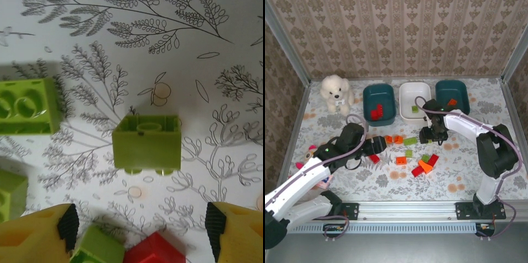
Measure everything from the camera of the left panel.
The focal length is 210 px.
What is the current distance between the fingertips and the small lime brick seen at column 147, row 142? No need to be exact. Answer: 3 centimeters
